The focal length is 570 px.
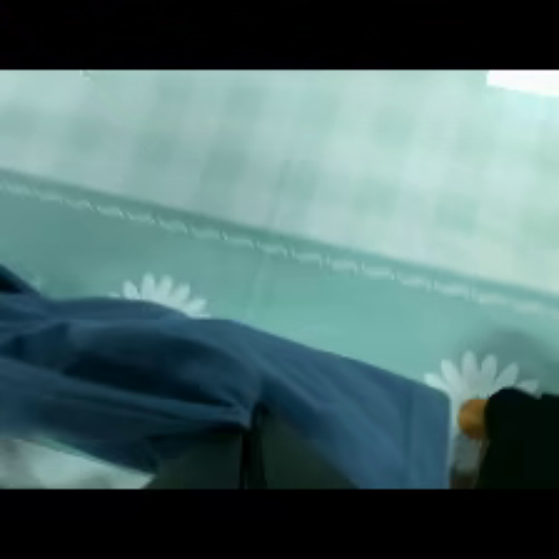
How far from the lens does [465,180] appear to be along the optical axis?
0.56 meters

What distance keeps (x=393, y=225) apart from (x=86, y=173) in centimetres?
32.6

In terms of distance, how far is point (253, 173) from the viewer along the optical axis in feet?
1.94

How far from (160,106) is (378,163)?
0.790ft

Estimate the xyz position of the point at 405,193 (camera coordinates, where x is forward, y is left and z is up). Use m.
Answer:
(0.568, -0.162, 0.117)

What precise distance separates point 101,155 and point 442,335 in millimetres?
397

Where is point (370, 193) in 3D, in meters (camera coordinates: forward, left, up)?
(0.572, -0.128, 0.117)

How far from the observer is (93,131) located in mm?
622

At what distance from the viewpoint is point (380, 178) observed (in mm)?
575

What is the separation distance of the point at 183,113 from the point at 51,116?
14.8cm

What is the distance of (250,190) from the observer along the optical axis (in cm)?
58.7

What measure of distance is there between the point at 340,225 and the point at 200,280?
15.0 centimetres

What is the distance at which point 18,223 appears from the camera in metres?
0.61

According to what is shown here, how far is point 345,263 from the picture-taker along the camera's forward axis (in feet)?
1.83

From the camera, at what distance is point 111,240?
593 mm

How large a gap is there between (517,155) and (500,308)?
6.15 inches

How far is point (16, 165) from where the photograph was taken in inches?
24.55

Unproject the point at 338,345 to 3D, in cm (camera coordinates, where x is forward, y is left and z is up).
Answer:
(54.5, -9.1, -3.3)
